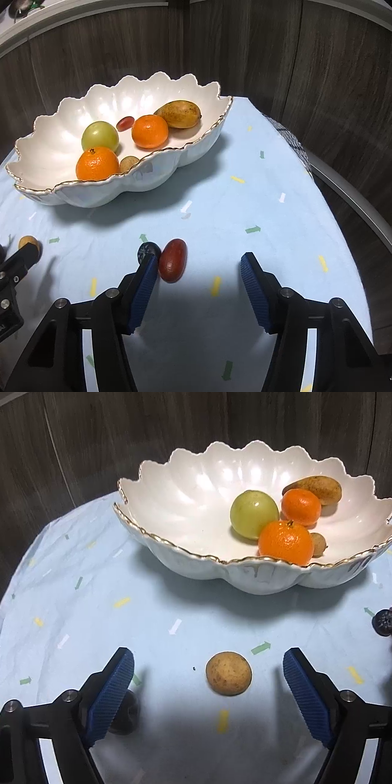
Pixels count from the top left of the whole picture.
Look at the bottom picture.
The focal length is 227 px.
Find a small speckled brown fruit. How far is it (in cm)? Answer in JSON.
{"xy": [228, 673], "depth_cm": 12.1}
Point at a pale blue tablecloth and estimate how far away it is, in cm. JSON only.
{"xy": [152, 605], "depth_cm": 18.3}
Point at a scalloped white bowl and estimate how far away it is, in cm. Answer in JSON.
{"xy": [174, 495], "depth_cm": 26.9}
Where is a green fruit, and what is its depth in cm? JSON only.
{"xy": [254, 514], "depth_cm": 19.3}
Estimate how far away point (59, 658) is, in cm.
14.8
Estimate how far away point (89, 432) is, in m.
0.31
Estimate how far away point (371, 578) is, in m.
0.18
